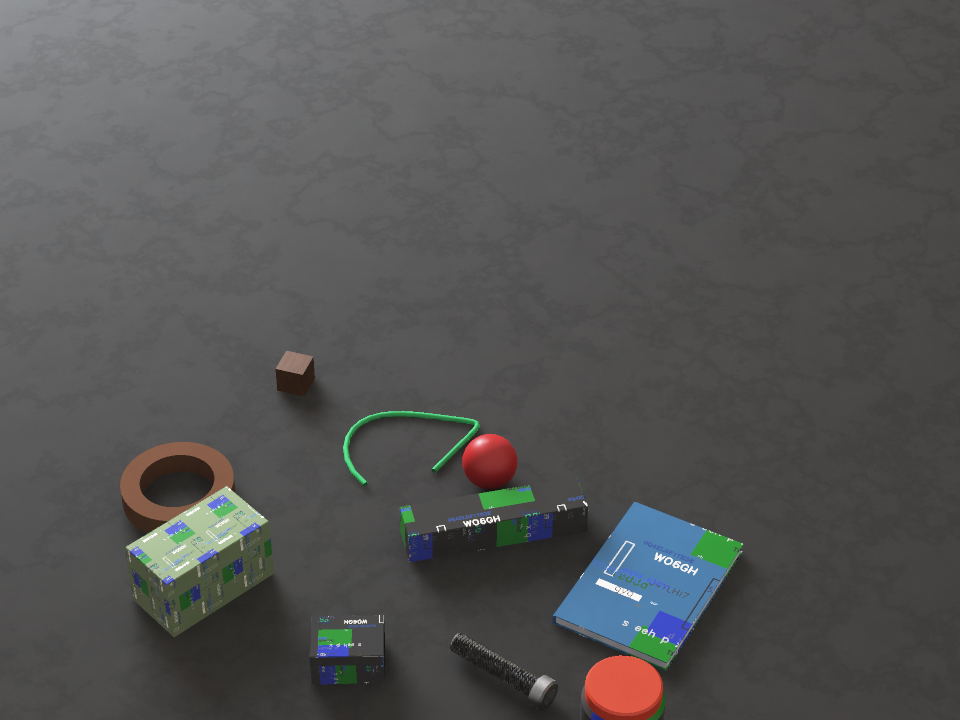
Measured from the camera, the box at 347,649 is 6 feet away.
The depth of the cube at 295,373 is 7 feet.
